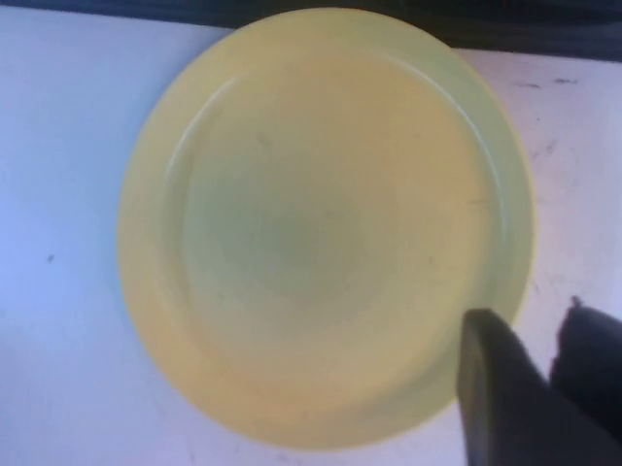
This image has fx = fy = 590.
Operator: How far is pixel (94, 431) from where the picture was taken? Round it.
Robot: 0.31m
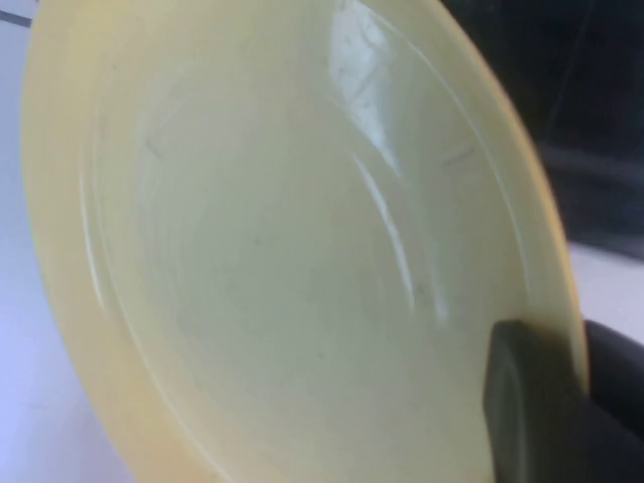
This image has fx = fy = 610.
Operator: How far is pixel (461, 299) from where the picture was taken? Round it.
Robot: 0.16m
